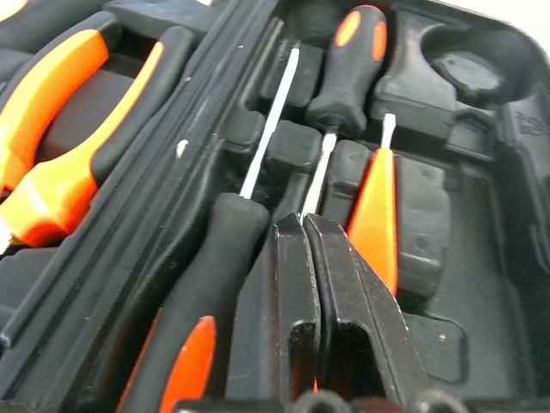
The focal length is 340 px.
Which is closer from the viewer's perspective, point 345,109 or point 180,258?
point 180,258

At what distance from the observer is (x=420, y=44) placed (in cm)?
17.0

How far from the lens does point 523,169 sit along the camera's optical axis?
13.0 centimetres

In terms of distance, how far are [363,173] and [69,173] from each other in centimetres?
9.5

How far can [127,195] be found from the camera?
0.099m

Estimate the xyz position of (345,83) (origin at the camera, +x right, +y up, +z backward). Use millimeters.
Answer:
(30, 52, -142)

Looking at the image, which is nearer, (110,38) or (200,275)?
(200,275)

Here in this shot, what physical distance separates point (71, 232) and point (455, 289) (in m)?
0.125

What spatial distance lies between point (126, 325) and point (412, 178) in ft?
0.334

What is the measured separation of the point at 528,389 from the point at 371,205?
0.072 metres

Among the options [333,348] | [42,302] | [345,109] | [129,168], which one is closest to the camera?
[333,348]

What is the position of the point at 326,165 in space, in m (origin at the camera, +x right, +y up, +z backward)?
(0.018, 0.015, -0.122)

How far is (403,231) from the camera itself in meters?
0.108

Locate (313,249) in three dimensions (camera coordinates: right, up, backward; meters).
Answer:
(0.009, -0.010, -0.078)

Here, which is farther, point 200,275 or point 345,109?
point 345,109

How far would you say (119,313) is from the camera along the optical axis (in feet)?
0.282

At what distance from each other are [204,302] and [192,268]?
0.43 inches

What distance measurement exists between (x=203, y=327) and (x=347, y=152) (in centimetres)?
7.8

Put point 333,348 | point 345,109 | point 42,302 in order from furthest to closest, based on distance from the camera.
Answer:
point 345,109 > point 42,302 > point 333,348

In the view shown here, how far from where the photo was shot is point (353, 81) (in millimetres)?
144

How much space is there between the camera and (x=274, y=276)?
0.222 feet

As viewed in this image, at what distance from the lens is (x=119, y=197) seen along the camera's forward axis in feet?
0.323

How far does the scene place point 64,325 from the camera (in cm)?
8.0
